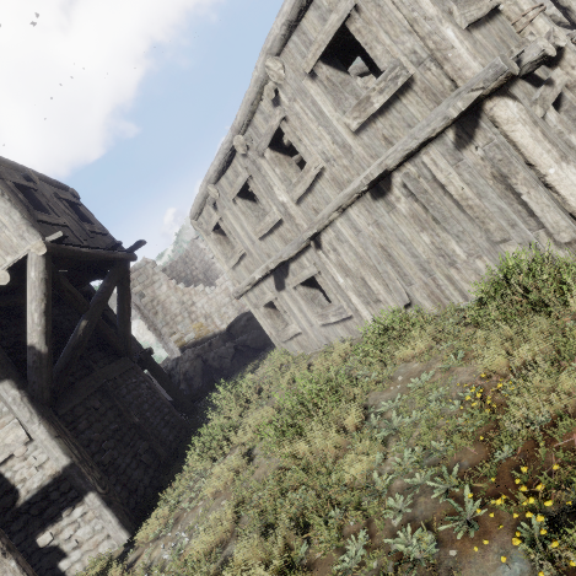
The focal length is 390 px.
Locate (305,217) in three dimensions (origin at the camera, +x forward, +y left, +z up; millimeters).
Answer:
(8497, -376, 1553)

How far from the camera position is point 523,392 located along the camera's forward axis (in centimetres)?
367

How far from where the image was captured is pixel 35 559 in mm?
8037

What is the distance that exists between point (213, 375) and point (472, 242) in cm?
1466

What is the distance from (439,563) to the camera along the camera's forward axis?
9.89 ft

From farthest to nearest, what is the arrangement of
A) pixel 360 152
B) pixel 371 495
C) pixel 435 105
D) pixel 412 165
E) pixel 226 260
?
pixel 226 260
pixel 360 152
pixel 412 165
pixel 435 105
pixel 371 495

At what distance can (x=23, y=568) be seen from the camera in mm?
5920

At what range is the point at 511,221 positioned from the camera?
5442 mm

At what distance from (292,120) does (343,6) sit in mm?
2203

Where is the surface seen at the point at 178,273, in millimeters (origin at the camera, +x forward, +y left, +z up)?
(30350, 8474, 1241)

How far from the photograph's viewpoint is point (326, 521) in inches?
168

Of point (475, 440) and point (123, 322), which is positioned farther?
point (123, 322)

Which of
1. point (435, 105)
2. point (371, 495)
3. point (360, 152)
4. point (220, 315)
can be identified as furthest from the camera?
point (220, 315)

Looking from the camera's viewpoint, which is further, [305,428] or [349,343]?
[349,343]

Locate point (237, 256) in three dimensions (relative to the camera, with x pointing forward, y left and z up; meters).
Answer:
(11.41, 1.47, 0.97)

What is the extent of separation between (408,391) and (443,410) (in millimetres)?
966

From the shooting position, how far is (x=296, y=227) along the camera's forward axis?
8.90m

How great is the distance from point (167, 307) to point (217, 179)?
15.5 meters

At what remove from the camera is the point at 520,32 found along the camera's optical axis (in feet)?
19.0

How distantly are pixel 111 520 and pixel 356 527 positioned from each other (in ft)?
20.4

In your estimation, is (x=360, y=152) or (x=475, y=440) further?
(x=360, y=152)

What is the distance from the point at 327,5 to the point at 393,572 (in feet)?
22.0

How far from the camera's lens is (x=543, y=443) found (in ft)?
10.4
